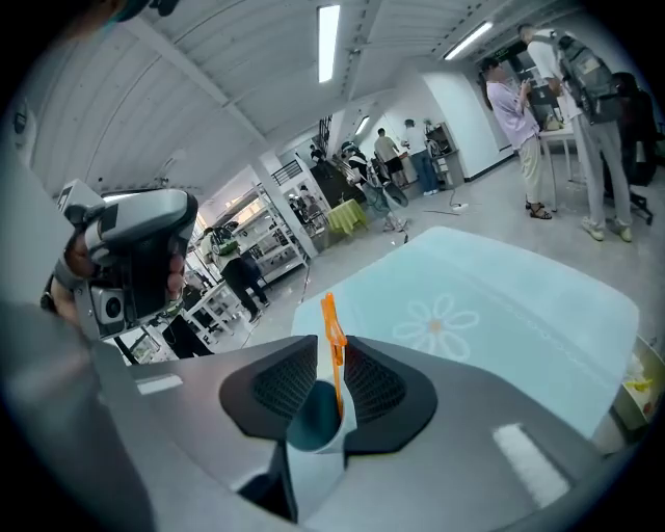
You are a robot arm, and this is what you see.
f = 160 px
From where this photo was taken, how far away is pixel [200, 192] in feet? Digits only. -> 9.6
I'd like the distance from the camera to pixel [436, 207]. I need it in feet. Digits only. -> 7.5
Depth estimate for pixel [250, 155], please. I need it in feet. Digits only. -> 9.5
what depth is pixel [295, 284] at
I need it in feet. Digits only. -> 9.4
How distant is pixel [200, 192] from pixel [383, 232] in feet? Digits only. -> 14.0
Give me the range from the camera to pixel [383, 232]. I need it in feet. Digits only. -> 8.6
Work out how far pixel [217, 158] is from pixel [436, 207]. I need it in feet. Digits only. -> 14.0
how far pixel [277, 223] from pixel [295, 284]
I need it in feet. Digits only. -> 4.0
